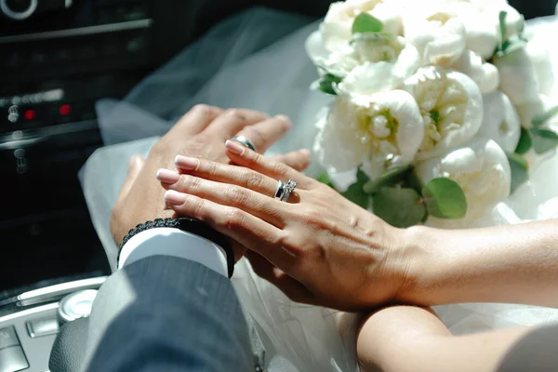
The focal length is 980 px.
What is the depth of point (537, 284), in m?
0.645
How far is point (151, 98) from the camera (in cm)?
95.4
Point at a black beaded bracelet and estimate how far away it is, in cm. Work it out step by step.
Position in the image: (186, 228)
Opposite edges: (130, 230), (230, 245)
Size in pixels = √((230 - 130)² + (245 - 230)²) = 101 px
Physical size ≈ 6.8 cm
Depth = focal length × physical size / size in pixels = 980 × 6.8 / 101 = 66.0 cm
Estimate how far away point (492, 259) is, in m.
0.653
